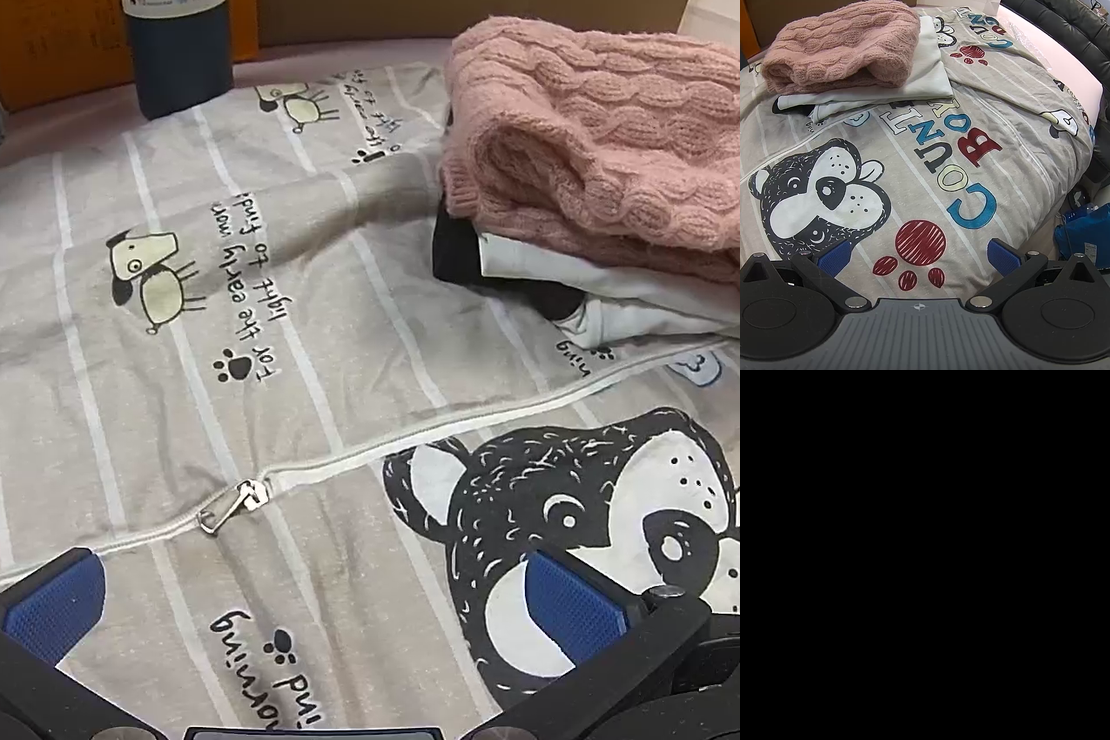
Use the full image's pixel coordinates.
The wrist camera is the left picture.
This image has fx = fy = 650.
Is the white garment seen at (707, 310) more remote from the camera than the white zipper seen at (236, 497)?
Yes
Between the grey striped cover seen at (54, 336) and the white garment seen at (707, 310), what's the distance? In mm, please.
295 mm
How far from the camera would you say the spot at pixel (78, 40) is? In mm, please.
381 mm
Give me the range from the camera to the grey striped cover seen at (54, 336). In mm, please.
253 mm
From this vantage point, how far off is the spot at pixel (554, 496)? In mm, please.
235 mm
